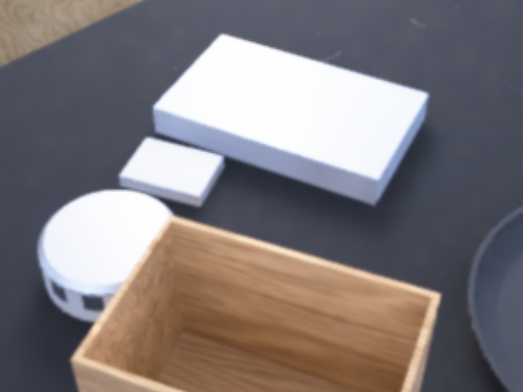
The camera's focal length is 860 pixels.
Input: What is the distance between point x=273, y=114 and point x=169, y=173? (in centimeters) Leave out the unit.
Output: 8.8
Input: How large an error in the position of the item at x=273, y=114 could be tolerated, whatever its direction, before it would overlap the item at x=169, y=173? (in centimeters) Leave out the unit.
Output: 1.1
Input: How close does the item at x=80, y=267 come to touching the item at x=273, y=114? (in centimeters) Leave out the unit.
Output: 8.6
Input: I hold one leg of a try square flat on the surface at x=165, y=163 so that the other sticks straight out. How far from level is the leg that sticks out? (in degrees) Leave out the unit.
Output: 90
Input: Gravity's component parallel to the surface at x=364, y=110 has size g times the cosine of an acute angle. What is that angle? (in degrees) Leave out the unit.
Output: 90
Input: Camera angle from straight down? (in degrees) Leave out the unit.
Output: 46
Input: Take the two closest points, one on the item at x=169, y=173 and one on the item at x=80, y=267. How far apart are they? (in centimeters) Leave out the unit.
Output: 2.9
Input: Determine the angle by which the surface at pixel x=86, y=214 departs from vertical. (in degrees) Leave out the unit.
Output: 90
